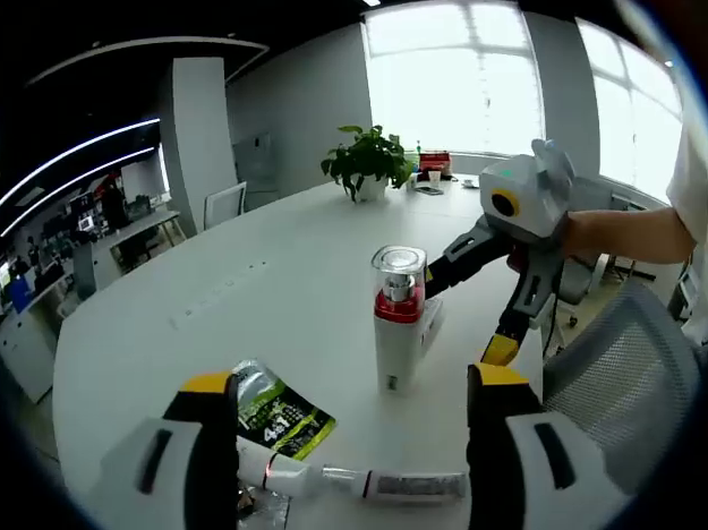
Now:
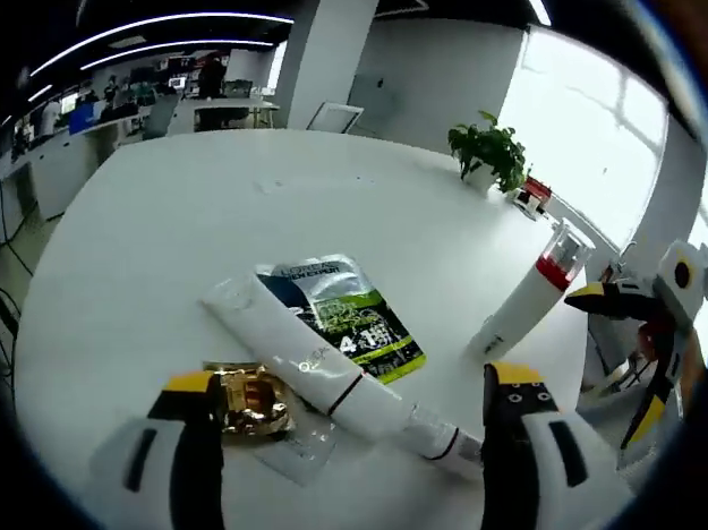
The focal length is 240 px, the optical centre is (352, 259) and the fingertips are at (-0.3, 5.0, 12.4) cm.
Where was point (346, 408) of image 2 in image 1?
[270, 483]
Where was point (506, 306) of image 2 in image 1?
[379, 350]
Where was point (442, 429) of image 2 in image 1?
[354, 478]
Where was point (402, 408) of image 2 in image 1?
[313, 473]
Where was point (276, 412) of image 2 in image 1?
[239, 495]
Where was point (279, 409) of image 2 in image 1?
[240, 493]
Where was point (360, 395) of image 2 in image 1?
[276, 473]
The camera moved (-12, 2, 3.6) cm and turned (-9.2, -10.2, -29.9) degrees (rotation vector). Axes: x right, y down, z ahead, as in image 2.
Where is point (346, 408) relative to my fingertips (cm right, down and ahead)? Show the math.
Same point in image 1: (270, 483)
Lens distortion: too large to triangulate
Depth by eye ≈ 13.1 cm
Right of the camera ≈ -0.4 cm
Down from the camera ≈ 9.4 cm
Offset = (right, down, depth) − fingertips = (-0.4, 9.4, 13.1) − (-0.3, 5.0, 12.4) = (-0.1, 4.4, 0.7) cm
Between the fingers? no
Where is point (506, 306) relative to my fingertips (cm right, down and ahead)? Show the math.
Same point in image 1: (379, 350)
Lens distortion: too large to triangulate
Depth by eye ≈ 18.5 cm
Right of the camera ≈ 14.3 cm
Down from the camera ≈ 4.3 cm
Offset = (right, down, depth) − fingertips = (14.3, 4.3, 18.5) − (-0.3, 5.0, 12.4) = (14.6, -0.7, 6.1) cm
Between the fingers? no
